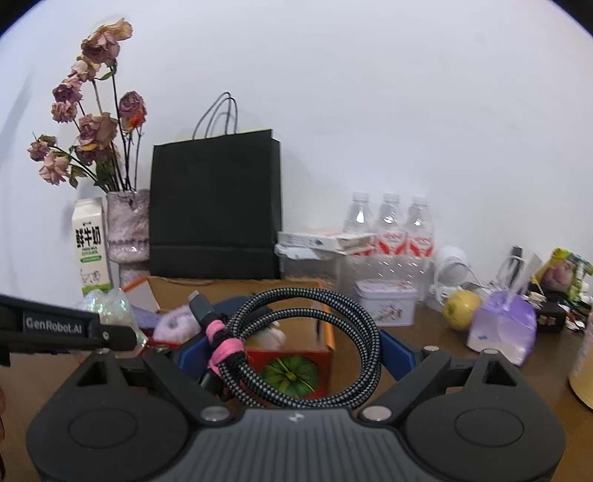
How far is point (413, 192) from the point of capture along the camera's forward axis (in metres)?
0.521

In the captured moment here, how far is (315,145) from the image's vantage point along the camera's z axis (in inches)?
20.50

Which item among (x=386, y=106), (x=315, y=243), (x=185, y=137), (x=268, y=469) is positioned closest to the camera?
(x=268, y=469)

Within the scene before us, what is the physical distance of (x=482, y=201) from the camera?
504 millimetres

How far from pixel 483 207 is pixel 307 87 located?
467 mm

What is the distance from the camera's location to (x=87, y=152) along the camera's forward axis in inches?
14.17

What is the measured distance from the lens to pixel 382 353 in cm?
12.7

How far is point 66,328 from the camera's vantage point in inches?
4.22

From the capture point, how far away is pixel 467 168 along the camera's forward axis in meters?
0.492

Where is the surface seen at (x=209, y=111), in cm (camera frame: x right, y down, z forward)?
(-19.4, -34.4, 51.9)

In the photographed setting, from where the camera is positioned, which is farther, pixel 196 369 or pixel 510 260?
pixel 510 260

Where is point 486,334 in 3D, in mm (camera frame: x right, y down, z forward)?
(276, 99, 322)

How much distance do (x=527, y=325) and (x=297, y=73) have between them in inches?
24.77

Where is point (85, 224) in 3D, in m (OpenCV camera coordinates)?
(-0.435, -0.088, 0.438)

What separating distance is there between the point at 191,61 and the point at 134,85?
0.573ft

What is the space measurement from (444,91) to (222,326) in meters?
0.648

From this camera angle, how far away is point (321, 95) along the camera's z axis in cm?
49.2

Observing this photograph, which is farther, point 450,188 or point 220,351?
point 450,188

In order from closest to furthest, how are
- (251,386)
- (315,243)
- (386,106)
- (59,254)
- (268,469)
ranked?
1. (268,469)
2. (251,386)
3. (315,243)
4. (386,106)
5. (59,254)

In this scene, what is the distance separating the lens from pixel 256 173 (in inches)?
16.81

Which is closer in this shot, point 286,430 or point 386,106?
point 286,430

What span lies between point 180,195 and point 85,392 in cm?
46.7

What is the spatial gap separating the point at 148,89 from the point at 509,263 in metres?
0.988
